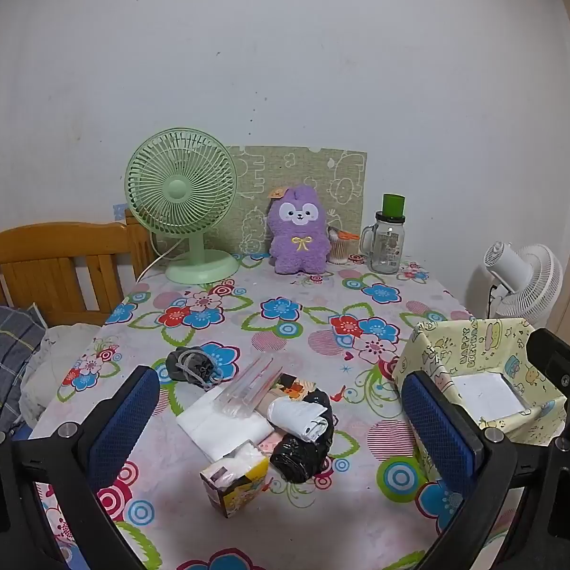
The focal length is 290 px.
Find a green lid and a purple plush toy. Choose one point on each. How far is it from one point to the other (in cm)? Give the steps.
Green lid: at (393, 205), depth ~ 60.9 cm
Purple plush toy: at (300, 245), depth ~ 63.8 cm
Gap across the image ~ 23.1 cm
Depth gap = 63.8 - 60.9 = 2.9 cm
Straight-line distance = sqrt(gap across the image**2 + depth gap**2) = sqrt(23.1**2 + 2.9**2) = 23.3 cm
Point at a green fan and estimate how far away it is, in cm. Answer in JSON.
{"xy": [179, 175], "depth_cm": 46.7}
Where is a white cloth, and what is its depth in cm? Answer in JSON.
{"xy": [216, 434], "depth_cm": 25.0}
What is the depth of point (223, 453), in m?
0.235
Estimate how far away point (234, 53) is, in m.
0.550
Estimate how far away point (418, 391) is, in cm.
9.3
